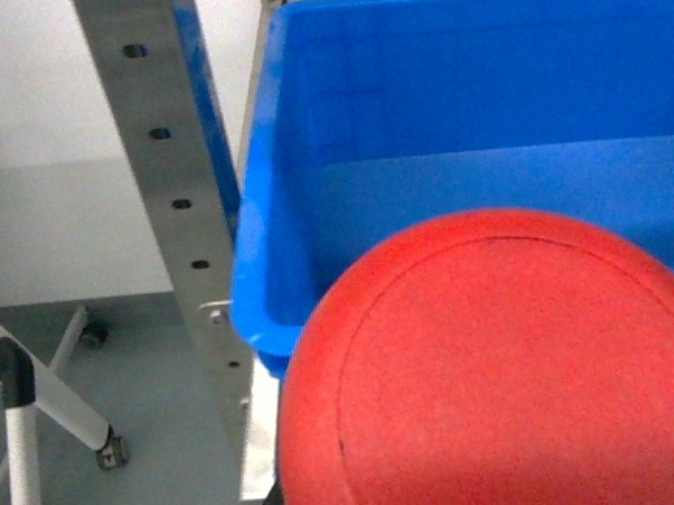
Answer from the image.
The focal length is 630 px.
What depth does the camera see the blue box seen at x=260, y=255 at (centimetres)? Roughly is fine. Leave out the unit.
31

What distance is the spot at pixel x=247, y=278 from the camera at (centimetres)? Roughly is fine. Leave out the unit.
30

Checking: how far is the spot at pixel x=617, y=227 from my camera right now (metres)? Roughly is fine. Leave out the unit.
0.49

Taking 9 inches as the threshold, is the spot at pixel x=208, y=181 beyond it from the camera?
yes

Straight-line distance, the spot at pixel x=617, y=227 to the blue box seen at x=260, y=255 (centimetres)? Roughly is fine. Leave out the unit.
33

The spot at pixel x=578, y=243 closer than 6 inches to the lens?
yes

